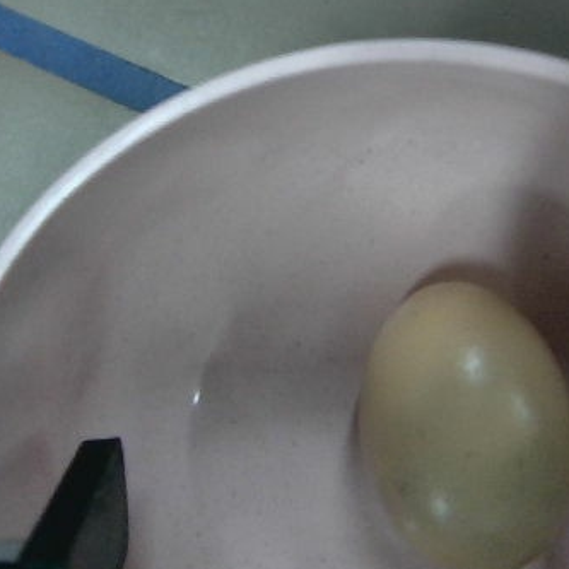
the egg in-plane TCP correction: right: 1.8 centimeters, up: 1.5 centimeters
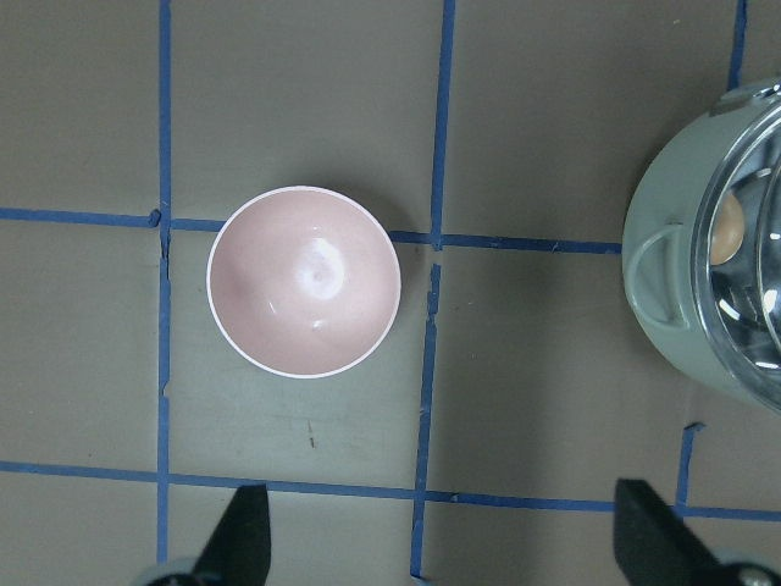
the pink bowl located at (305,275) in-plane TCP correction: left: 9.0 centimeters, up: 3.9 centimeters
